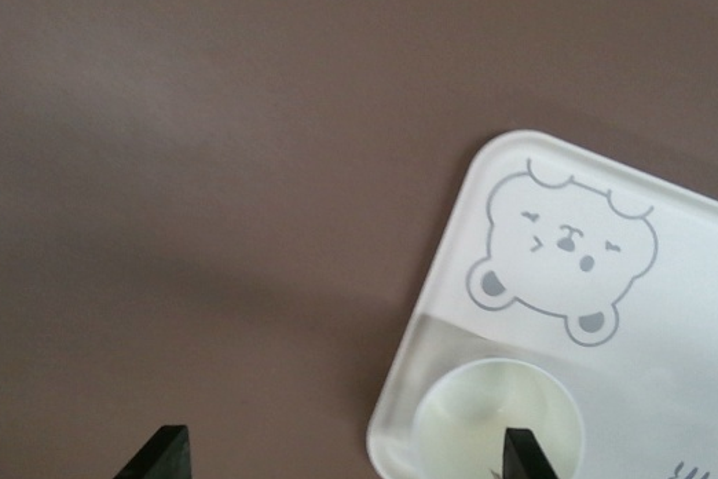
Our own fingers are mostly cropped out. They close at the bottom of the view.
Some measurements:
To land the fingertips on the tray at column 665, row 303, translate the gripper 18 centimetres to the right, 2 centimetres up and 15 centimetres forward.
